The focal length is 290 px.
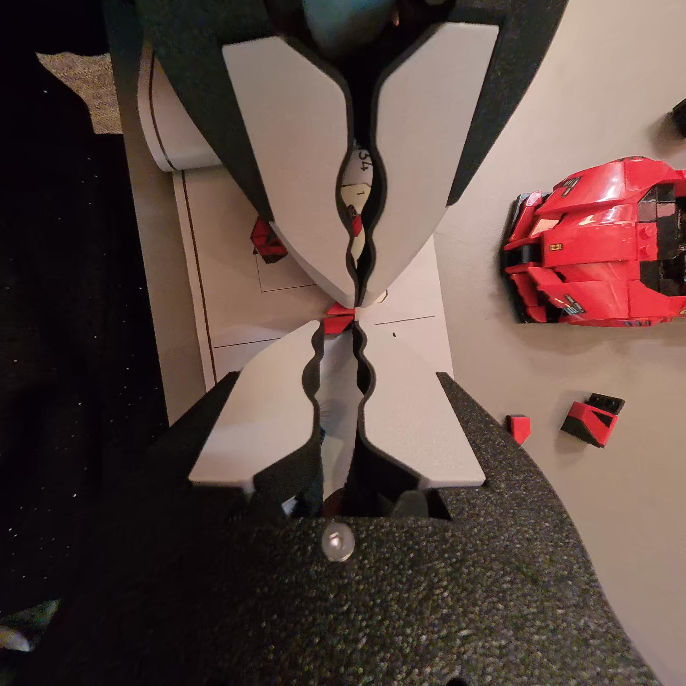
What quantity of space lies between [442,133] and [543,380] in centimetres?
12.7

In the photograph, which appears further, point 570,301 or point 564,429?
point 564,429

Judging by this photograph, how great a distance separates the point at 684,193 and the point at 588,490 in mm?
147

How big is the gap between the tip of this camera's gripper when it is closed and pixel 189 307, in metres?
0.079

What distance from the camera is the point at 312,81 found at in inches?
2.69

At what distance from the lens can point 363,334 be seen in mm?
115

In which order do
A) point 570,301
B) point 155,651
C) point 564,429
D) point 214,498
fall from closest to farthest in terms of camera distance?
point 155,651 → point 214,498 → point 570,301 → point 564,429

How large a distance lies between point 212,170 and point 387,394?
0.145 m

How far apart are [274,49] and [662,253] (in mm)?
164

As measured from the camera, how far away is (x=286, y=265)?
0.486ft

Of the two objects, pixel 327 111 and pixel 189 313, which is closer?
pixel 327 111

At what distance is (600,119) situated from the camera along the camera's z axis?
0.478 ft

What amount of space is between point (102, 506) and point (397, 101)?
8.83 inches

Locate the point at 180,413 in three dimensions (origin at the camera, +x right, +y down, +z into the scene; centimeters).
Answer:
(-8.4, 3.7, 14.9)

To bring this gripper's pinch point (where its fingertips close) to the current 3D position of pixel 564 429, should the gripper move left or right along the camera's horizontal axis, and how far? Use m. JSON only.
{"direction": "right", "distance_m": 0.113}

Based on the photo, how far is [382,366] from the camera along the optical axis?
0.098 meters

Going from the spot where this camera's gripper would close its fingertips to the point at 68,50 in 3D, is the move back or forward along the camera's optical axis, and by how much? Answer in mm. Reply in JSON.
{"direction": "forward", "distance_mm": 19}

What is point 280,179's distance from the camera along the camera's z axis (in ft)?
0.275

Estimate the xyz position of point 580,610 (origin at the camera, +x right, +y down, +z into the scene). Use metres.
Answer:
(0.038, 0.042, 0.046)

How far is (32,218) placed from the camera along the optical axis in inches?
5.46

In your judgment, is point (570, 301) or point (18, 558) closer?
point (570, 301)

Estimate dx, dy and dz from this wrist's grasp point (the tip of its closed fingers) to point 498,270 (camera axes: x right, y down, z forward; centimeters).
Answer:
(8.1, -2.8, 0.3)

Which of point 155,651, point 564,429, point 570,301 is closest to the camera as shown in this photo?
point 155,651

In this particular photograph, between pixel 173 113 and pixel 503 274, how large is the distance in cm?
17.2

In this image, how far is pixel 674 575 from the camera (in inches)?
5.73

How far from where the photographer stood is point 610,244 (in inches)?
4.73

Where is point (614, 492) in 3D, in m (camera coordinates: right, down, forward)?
(0.138, 0.076, 0.146)
